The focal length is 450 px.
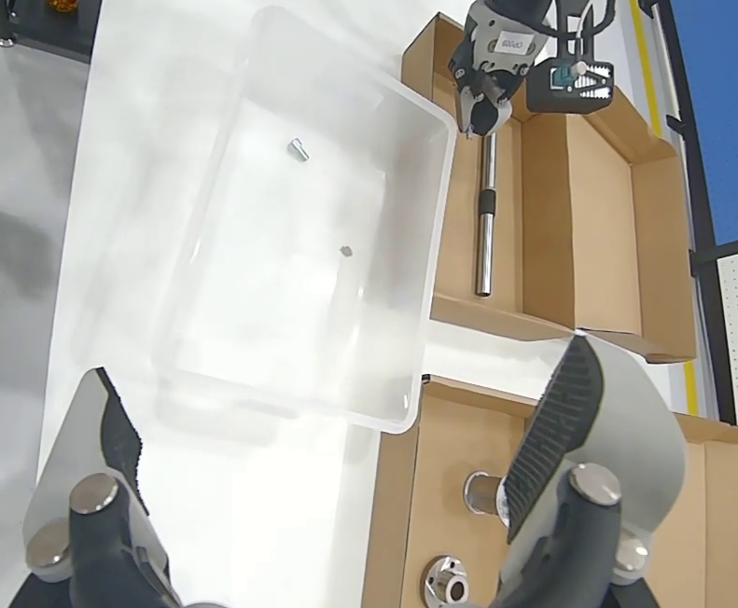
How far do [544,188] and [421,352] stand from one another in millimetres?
336

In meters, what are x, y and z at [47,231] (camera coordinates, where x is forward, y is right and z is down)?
(0.867, -0.651, -0.145)

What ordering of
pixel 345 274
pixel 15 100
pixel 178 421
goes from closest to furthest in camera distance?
pixel 178 421 → pixel 345 274 → pixel 15 100

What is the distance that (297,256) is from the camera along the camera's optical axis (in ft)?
1.351

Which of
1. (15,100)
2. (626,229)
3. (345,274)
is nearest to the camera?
(345,274)

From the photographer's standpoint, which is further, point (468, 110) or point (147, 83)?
point (468, 110)

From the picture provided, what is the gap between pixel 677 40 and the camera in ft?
4.838

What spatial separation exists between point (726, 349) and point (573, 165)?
1076 millimetres

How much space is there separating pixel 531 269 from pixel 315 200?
0.953 ft

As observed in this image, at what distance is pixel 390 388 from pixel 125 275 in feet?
0.720

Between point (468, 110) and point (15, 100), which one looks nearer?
point (468, 110)

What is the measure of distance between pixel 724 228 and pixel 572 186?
3.551 ft

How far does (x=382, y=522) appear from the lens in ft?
1.189

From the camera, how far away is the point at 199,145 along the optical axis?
0.373 meters

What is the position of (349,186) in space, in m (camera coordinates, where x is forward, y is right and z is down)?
(0.453, -0.021, -0.117)

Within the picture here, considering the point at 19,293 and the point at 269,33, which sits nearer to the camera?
the point at 269,33

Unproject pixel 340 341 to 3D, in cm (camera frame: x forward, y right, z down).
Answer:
(41.9, -2.9, 3.7)

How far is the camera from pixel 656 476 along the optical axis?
7.9cm

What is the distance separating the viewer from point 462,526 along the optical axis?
1.432 ft

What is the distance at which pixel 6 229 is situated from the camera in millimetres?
828

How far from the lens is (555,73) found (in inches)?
14.71

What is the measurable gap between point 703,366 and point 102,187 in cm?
156.6

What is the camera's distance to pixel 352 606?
36.1cm
